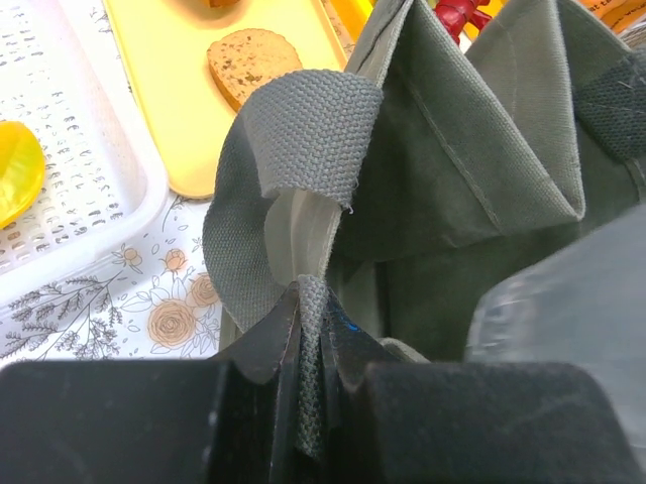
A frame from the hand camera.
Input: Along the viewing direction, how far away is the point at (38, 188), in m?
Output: 0.314 metres
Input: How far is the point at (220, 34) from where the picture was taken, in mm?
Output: 417 millimetres
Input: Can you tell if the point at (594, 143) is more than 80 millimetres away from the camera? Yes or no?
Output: yes
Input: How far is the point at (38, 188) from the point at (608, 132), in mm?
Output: 382 millimetres
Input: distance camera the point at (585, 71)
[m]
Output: 0.178 metres
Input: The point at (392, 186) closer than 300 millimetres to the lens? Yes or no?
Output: yes
